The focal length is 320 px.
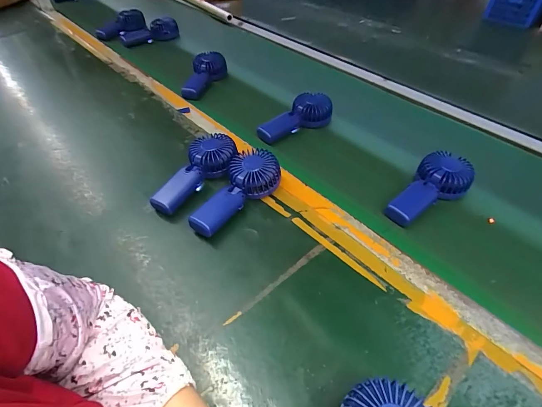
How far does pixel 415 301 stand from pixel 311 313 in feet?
0.452

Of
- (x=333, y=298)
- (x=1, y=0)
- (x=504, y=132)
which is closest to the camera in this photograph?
(x=333, y=298)

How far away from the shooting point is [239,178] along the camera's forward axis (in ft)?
1.674

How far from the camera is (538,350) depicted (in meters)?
0.369

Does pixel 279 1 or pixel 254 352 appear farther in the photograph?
pixel 279 1

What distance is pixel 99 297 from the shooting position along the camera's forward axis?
328 millimetres

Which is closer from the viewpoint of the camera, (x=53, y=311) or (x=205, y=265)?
(x=53, y=311)

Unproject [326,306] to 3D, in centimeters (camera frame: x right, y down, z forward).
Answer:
(7.0, 13.1, 40.1)

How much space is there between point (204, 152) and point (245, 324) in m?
0.296

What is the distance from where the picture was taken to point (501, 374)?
34.9 centimetres

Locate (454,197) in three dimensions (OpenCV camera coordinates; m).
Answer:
(0.306, -0.010, 0.527)

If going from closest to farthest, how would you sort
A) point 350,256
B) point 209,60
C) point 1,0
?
point 350,256
point 209,60
point 1,0

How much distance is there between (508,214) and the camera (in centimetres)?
52.8

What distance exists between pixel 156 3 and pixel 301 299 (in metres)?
1.374

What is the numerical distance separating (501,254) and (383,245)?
7.00 inches

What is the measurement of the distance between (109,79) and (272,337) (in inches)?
30.29

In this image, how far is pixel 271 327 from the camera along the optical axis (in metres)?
0.385

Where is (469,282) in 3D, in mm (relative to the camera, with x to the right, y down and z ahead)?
(287, 114, 458)

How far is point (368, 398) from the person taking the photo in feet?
0.936

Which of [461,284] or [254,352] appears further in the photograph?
[461,284]

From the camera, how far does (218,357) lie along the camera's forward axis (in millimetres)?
360

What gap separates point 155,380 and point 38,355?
98 mm

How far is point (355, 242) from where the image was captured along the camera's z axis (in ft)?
1.555
